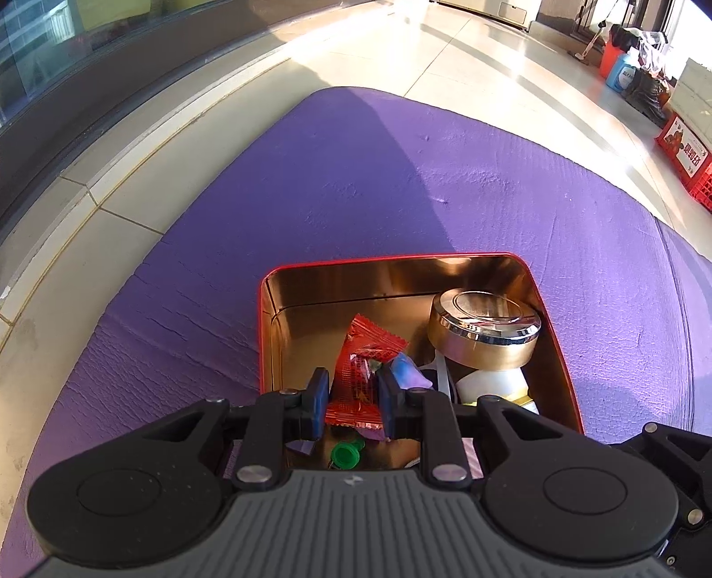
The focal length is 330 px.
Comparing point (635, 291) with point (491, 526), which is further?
point (635, 291)

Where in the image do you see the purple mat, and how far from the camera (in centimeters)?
[356, 187], 31.7 centimeters

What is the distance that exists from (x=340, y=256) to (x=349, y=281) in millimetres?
67

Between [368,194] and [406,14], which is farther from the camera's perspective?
[406,14]

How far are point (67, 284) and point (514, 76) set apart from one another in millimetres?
962

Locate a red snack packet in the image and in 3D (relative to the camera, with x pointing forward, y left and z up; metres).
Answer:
(363, 369), at (0.144, -0.005, -0.030)

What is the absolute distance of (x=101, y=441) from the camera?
0.179 meters

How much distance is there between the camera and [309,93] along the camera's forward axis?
463mm

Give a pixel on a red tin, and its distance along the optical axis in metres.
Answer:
(266, 311), 0.187 metres

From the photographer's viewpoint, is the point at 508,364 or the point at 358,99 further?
the point at 358,99

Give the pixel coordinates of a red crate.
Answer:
[685,156]

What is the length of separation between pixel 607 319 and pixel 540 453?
0.287 m

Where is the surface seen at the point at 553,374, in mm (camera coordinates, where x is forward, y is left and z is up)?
(178, -125, -46)

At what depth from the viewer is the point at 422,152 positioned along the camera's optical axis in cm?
35.8

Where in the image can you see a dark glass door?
(89, 76)

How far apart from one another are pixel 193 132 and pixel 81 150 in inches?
6.83

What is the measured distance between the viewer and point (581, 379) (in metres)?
0.227

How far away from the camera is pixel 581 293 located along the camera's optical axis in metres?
0.271

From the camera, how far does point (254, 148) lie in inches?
13.63

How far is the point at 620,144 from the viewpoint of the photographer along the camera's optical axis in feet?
1.742

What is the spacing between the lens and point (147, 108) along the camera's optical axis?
375 mm

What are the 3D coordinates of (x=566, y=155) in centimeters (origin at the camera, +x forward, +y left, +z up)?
(43.7, -35.8, 24.0)
